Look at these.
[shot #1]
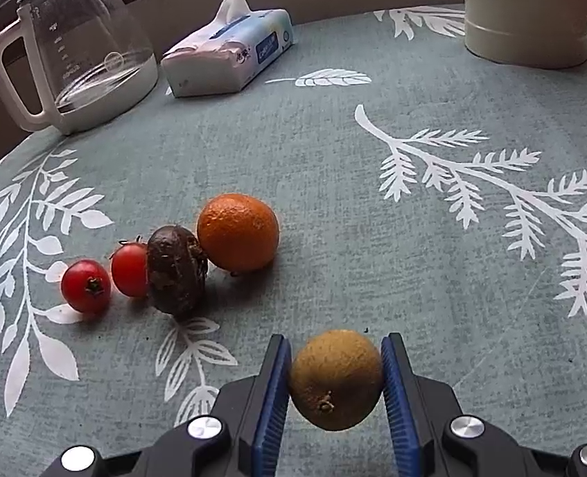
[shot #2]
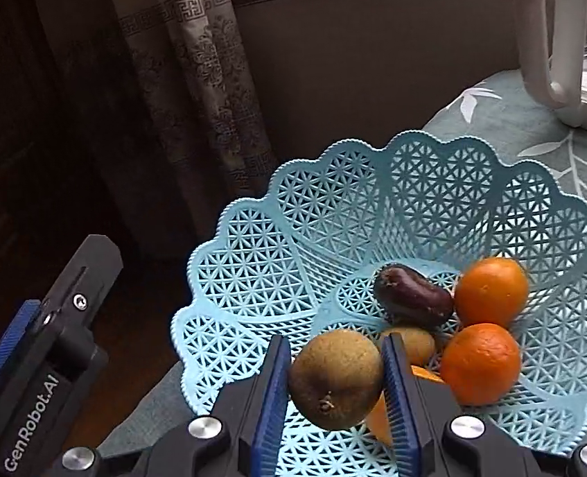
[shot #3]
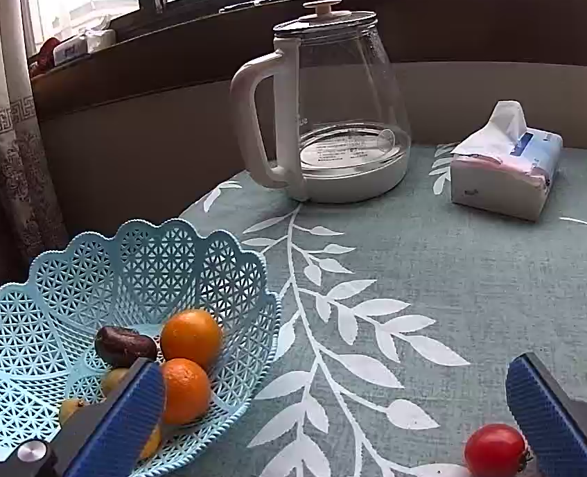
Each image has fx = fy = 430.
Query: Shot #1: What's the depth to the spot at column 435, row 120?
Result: 10.3 inches
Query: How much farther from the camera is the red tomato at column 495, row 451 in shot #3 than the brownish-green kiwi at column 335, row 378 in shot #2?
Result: 2.2 inches
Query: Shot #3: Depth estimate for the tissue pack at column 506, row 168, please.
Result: 13.7 inches
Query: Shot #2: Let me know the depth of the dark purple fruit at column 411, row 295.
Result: 7.9 inches
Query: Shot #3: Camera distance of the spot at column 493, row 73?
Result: 20.7 inches
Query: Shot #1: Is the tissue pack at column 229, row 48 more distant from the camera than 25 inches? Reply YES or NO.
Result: NO
